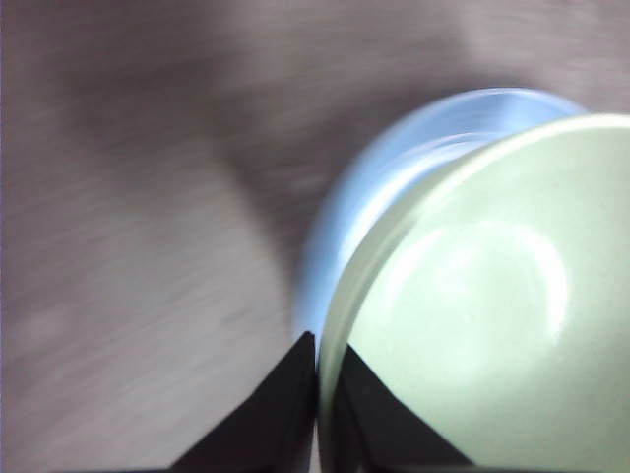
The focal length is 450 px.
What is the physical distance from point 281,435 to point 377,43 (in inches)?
7.82

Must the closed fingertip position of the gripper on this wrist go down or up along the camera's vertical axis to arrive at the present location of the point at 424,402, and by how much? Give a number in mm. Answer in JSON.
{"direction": "down", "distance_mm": 32}

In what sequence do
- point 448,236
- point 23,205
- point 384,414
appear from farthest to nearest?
point 23,205, point 448,236, point 384,414

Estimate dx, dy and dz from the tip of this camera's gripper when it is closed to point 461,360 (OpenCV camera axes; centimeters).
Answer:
(5.2, 1.7, 4.8)

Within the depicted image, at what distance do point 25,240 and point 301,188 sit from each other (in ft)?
0.394

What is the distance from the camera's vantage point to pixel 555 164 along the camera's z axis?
0.447ft

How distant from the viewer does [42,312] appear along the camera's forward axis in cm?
19.1

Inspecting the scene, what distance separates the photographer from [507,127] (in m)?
0.235

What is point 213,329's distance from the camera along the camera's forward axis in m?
0.211

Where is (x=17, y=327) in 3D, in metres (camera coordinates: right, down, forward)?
(-0.128, 0.038, 0.188)

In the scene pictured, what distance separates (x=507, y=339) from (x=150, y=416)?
160 mm

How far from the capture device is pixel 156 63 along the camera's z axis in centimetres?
19.5

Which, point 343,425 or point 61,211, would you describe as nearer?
point 343,425

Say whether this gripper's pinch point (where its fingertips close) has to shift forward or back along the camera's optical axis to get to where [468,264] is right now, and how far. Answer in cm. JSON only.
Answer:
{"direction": "forward", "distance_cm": 4.1}

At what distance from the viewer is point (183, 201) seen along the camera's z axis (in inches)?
7.98

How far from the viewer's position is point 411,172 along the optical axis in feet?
0.733

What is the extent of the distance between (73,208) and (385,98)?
15.3 centimetres

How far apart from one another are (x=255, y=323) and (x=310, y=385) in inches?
4.84

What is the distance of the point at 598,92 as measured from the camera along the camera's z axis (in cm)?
26.2

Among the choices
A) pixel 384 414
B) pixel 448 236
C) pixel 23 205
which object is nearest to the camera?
pixel 384 414

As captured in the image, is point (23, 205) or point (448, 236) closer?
point (448, 236)

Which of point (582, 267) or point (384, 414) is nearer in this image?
point (384, 414)

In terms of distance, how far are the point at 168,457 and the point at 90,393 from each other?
47 millimetres

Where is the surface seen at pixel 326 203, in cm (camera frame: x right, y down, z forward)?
(0.2, -1.7, 22.0)

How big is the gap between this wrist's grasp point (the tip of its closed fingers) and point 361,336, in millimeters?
34

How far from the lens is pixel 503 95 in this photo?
0.221m

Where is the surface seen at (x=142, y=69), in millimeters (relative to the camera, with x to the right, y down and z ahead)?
(-78, -72, 194)
